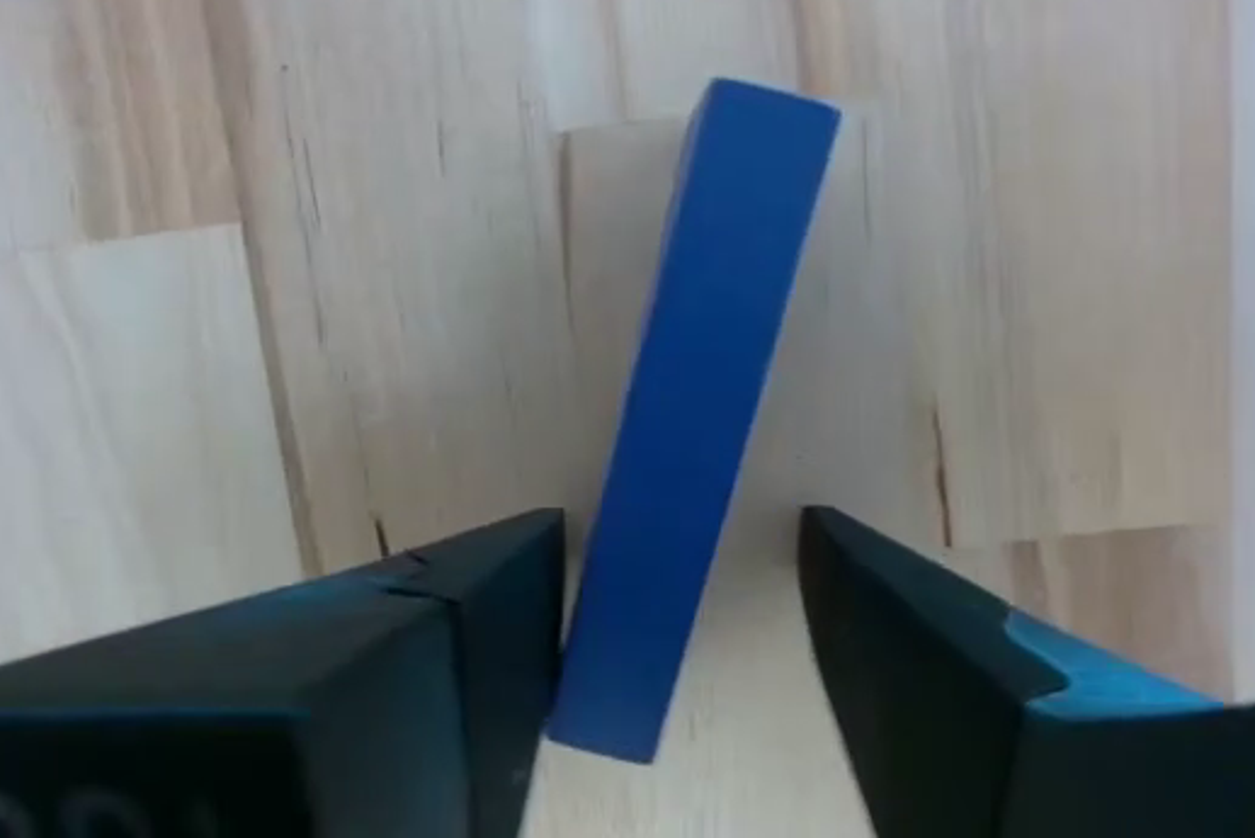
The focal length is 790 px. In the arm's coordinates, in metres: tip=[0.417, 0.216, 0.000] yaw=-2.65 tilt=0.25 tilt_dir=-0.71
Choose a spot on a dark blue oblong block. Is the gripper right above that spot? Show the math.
Dark blue oblong block: at (693, 401)
Spot straight below the gripper: (682, 546)
Gap right in the picture ≈ 0.002 m
Gap up in the picture ≈ 0.022 m
Picture right, in the arm's axes = (cos(yaw), sin(yaw)) = (cos(-2.65), sin(-2.65)) = (-0.882, -0.472)
Picture up, in the arm's axes = (-sin(yaw), cos(yaw)) = (0.472, -0.882)
Move = gap right · picture right + gap up · picture up = 0.002 · (-0.882, -0.472) + 0.022 · (0.472, -0.882) = (0.009, -0.020) m
New position = tip + move = (0.417, 0.216) + (0.009, -0.020) = (0.426, 0.196) m
Length of the move = √(0.009² + (-0.020)²) = 0.022 m
Lined up (within 0.02 m)? 0.022 ≥ 0.02, so no
